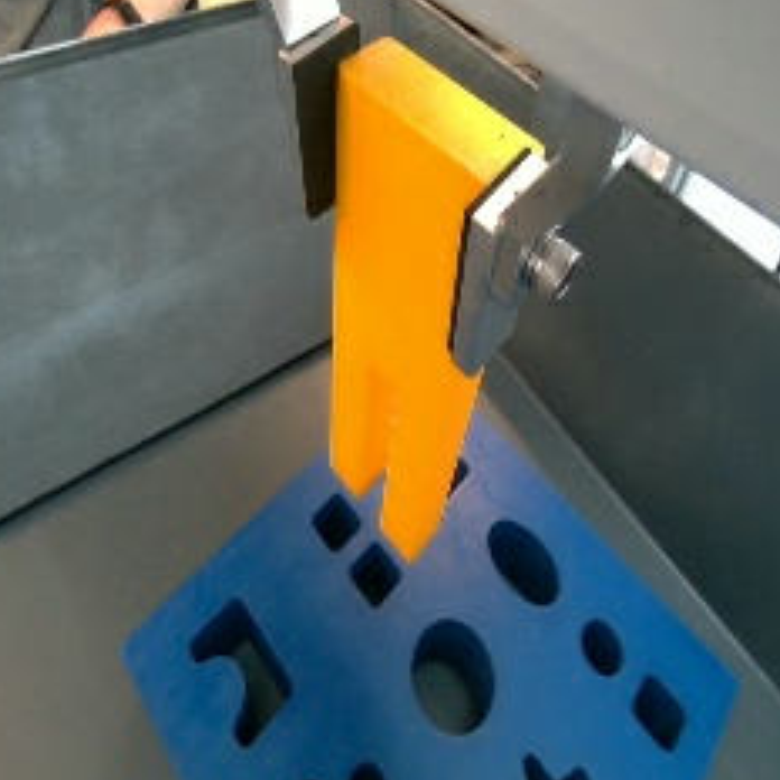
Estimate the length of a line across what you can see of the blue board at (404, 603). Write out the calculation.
Real span ≈ 27.0 cm
Opposite edges: (166, 603), (660, 603)
Apparent span = 660 - 166 = 494 px
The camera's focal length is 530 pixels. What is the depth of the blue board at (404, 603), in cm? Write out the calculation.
Distance from the camera = focal length × real span / apparent span = 530 × 27.0 / 494 = 29.0 cm
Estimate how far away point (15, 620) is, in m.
0.313
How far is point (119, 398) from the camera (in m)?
0.368
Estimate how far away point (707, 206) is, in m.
0.391
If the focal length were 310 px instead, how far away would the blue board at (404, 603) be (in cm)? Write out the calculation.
Distance from the camera = focal length × real span / apparent span = 310 × 27.0 / 494 = 16.9 cm
